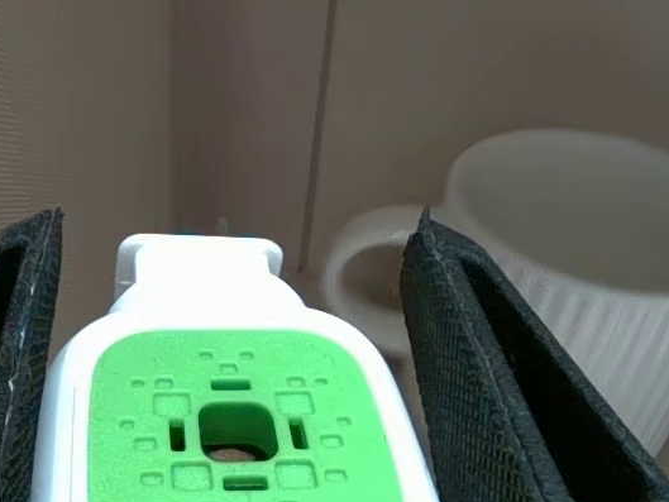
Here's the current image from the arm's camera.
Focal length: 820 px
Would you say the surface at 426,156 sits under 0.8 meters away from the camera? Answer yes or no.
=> yes
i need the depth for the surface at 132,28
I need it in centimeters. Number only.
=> 27.3
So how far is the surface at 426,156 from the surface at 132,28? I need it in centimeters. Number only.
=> 12.8
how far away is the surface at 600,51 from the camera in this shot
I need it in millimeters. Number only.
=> 305
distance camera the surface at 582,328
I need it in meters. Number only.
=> 0.252
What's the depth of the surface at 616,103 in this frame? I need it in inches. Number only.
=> 12.3
